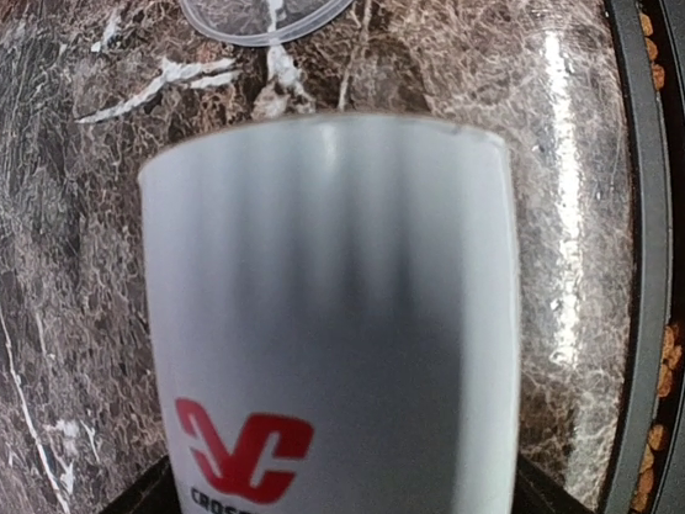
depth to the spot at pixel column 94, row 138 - 0.132 metres.
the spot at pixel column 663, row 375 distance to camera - 0.090 metres.
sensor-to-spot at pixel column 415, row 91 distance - 0.103 metres.
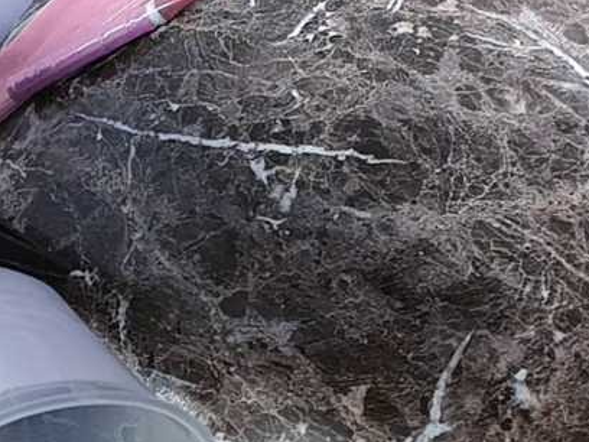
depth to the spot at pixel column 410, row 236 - 0.247 metres.
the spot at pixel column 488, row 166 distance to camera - 0.245 metres.
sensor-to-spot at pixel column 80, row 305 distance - 0.306 metres.
